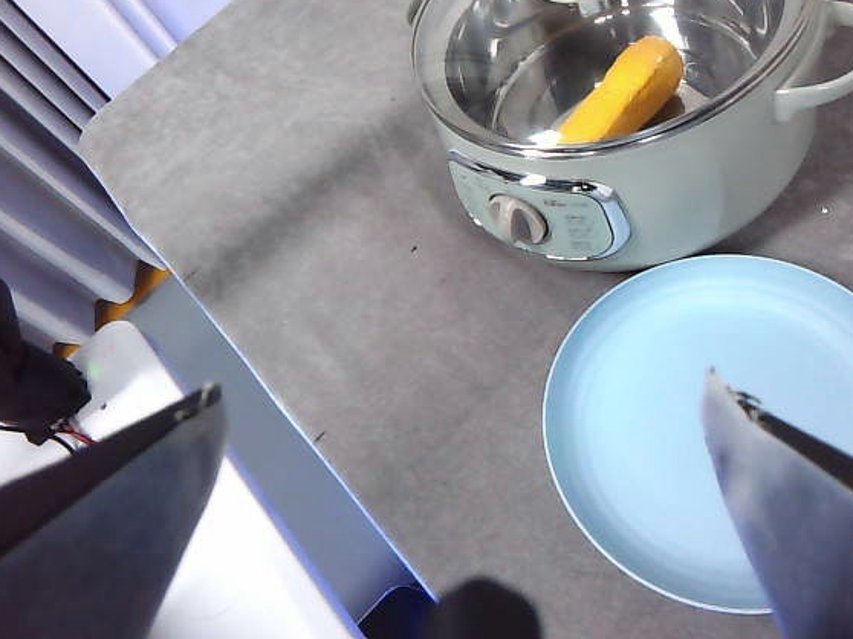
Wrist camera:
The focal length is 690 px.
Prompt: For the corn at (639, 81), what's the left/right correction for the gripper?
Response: Right: 0.107 m

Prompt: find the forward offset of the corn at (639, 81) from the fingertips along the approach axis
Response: 0.333 m

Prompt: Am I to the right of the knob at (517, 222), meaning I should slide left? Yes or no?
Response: No

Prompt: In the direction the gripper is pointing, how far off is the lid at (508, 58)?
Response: 0.406 m

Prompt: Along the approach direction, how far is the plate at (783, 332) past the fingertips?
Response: 0.254 m

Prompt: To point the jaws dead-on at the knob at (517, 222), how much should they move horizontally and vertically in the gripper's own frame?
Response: Right: 0.028 m and down: 0.048 m

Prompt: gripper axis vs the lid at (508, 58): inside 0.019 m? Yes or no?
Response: No

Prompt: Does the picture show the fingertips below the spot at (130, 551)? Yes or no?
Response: No

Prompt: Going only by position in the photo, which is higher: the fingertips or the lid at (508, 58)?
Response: The lid at (508, 58)

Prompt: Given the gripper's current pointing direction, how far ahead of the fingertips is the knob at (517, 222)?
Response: 0.271 m

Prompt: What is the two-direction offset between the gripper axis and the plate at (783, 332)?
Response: Right: 0.186 m and down: 0.111 m

